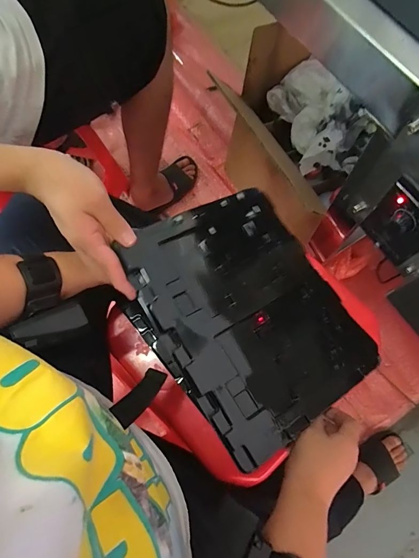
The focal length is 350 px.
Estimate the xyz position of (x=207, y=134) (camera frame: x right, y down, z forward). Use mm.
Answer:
(-8, -462, 1124)

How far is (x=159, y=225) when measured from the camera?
1.359 ft

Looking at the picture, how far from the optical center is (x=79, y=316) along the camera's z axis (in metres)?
0.365

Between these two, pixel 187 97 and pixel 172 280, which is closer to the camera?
pixel 172 280

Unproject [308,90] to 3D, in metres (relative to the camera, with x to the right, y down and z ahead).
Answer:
(0.224, -0.428, 0.797)

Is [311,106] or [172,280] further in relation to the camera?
[311,106]

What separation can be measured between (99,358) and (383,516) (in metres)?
0.813

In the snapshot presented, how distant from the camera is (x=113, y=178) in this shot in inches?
36.69

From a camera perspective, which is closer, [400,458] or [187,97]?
[400,458]

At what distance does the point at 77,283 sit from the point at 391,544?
3.132ft

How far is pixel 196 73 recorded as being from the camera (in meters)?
1.219

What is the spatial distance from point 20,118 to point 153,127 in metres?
0.425

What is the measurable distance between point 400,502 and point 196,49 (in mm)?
1501

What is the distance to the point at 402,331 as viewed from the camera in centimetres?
92.4

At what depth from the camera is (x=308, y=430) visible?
367 millimetres

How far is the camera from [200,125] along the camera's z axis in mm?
1132

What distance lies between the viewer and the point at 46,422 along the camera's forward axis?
7.86 inches

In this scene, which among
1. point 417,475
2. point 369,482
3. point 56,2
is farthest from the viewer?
point 417,475

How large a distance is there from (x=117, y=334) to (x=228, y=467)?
221 mm

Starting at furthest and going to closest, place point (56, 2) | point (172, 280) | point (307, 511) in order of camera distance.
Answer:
point (56, 2)
point (172, 280)
point (307, 511)

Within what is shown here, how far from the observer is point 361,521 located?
843 mm

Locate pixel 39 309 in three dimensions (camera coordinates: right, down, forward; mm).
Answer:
(-171, 30, 354)

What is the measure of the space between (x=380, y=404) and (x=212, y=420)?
28.46 inches
